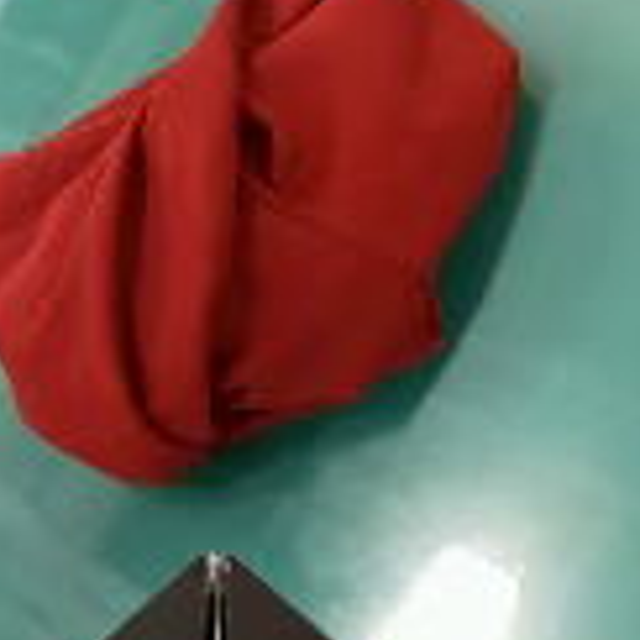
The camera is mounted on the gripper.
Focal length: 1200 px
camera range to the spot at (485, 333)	0.50 meters.
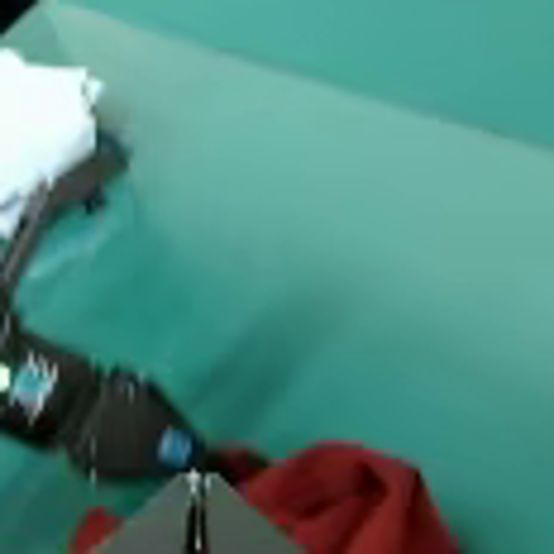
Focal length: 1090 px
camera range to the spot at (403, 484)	0.52 meters.
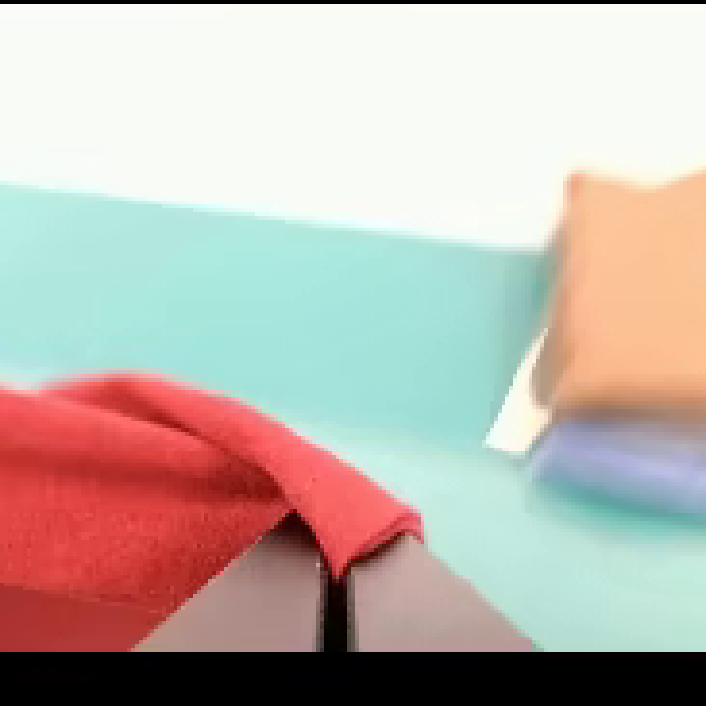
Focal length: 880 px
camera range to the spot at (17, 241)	1.15 meters.
